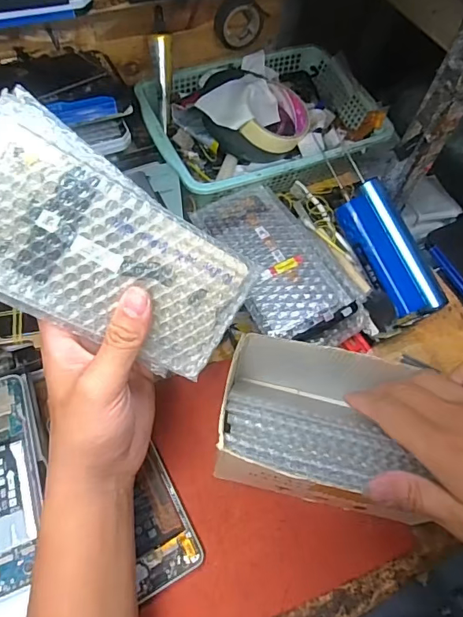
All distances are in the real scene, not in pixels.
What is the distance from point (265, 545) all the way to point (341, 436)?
11.3 cm

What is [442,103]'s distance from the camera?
15.42 inches

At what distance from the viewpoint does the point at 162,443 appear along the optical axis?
1.298 feet

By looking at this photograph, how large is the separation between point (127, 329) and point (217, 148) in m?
0.318

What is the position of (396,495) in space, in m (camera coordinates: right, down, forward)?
(0.102, 0.115, 0.294)

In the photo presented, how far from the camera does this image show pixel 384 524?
0.392 m

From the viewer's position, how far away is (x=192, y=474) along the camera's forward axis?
1.278ft

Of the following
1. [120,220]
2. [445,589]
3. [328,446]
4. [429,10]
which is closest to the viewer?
[120,220]

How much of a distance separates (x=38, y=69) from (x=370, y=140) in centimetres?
36.0

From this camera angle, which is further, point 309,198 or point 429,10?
point 309,198

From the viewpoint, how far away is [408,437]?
0.304 metres

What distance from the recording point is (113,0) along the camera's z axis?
1.249 ft

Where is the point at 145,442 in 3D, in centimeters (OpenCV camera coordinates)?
(-5.8, 8.9, 30.9)

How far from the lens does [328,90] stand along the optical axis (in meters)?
0.586

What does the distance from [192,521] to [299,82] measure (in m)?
0.528

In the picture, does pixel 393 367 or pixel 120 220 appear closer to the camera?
pixel 120 220

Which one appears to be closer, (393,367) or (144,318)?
(144,318)

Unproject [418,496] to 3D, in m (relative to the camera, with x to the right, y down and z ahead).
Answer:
(0.114, 0.114, 0.291)

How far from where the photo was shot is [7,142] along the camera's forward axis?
0.229m

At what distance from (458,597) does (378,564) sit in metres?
0.157

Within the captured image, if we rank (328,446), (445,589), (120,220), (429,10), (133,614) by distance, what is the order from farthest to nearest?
(445,589) → (429,10) → (328,446) → (133,614) → (120,220)

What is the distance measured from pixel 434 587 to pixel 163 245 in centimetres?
43.9

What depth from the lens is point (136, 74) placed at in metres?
0.514
